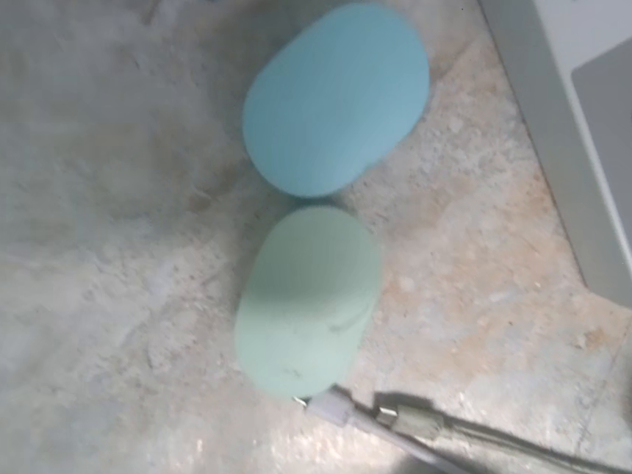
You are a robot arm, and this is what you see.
(1) Estimate depth: the surface at column 24, row 221.
Solution: About 176mm.
(2) Range to the surface at column 256, row 366?
Solution: About 157mm.
(3) How far would I have to move to get from the surface at column 589, row 209 to the surface at column 9, row 278 in a straight line?
Solution: About 203mm.
(4) From the camera, how far is the surface at column 194, row 363?
Solution: About 184mm.
(5) how far away is the surface at column 532, row 455 from the surface at column 24, row 221
Solution: About 205mm.
(6) If I'm looking through this camera, how far away is the surface at column 589, row 209?
Solution: About 166mm.
(7) So is the surface at column 103, row 256 further from the camera than 100mm, would you say? (yes/no)
Solution: Yes.
